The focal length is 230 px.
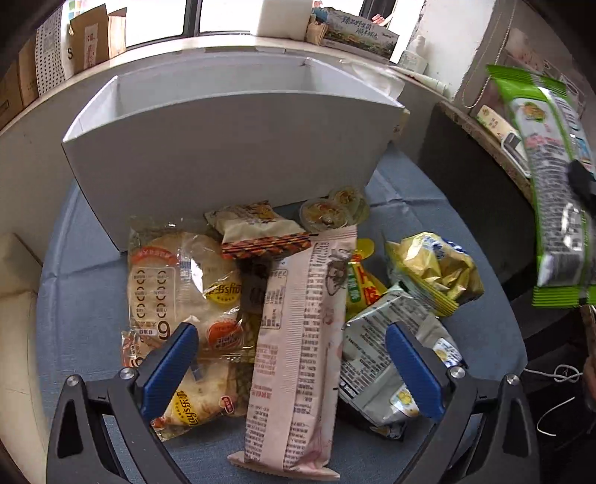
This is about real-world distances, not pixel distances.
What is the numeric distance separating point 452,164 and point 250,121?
962 mm

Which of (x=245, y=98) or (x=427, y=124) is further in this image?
(x=427, y=124)

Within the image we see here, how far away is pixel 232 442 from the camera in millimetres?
112

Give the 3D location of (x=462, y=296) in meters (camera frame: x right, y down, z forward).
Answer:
(0.141, 0.032, 0.153)

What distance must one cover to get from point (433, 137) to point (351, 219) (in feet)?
2.178

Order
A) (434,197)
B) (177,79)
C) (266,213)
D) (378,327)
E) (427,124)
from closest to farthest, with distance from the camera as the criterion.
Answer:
(378,327) < (266,213) < (177,79) < (434,197) < (427,124)

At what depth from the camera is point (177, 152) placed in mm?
123

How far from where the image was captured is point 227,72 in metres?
0.229

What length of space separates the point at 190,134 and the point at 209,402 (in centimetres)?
16.5

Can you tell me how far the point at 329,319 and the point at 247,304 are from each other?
0.184 feet

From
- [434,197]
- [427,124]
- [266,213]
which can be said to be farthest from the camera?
[427,124]

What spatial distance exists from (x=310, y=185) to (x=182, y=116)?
0.463 ft

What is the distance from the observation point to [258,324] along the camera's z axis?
0.152m

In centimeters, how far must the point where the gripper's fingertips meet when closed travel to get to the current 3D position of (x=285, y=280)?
2.3

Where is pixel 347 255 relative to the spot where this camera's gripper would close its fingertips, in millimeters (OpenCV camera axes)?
(34, -36, 13)

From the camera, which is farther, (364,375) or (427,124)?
(427,124)

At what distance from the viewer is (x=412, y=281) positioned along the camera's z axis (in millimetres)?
161

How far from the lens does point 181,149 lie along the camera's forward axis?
0.407 feet

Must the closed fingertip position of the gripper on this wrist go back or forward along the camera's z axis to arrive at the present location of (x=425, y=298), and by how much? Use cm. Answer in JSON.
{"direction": "forward", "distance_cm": 2.2}

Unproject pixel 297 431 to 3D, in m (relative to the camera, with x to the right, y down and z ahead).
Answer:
(0.002, 0.088, 0.093)

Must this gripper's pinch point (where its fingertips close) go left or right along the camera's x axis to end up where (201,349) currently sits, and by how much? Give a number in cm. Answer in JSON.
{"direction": "left", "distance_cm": 5.4}

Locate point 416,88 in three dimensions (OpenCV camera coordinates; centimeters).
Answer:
(31.3, -43.4, 40.3)

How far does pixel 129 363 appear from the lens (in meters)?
0.111

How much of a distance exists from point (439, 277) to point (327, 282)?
0.097 meters

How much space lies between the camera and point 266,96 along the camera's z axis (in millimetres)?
119

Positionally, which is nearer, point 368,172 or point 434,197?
point 368,172

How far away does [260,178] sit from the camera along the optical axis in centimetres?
18.2
